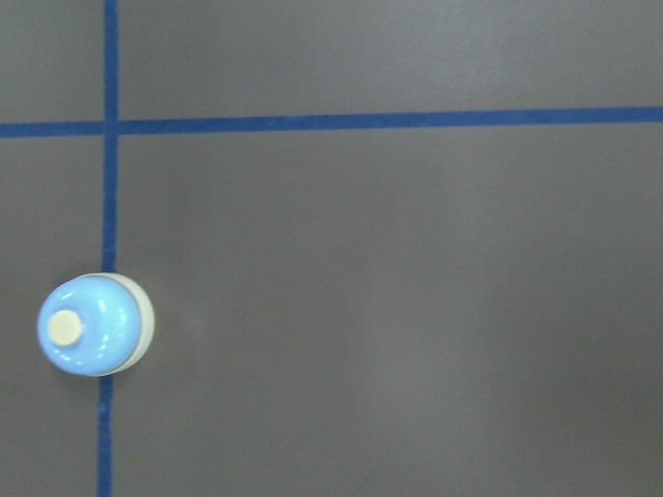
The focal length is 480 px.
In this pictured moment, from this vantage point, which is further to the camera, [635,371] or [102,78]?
[102,78]

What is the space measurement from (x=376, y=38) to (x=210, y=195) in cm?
14.9

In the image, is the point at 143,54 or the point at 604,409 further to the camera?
the point at 143,54

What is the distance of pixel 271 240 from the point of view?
1.011 ft

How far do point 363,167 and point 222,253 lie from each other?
0.11 meters

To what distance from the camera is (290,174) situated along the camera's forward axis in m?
0.31

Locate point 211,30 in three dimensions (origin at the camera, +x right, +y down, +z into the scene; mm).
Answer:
(-80, -145, 320)

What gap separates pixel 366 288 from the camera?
0.991 feet

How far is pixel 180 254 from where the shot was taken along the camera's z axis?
1.024ft

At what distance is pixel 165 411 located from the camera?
0.31 m

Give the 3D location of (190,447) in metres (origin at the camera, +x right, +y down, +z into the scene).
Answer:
(-0.090, 0.128, 0.303)

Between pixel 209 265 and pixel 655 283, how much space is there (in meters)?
0.28

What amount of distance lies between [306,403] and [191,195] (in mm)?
153

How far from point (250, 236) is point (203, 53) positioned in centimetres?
12.8

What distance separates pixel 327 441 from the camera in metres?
0.30

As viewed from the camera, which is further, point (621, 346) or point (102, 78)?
point (102, 78)

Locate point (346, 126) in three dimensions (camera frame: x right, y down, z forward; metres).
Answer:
(0.010, -0.078, 0.309)

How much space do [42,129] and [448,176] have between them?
0.27 meters

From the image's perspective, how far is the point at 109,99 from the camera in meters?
0.32

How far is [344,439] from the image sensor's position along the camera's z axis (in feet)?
0.97

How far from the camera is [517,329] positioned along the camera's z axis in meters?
0.29
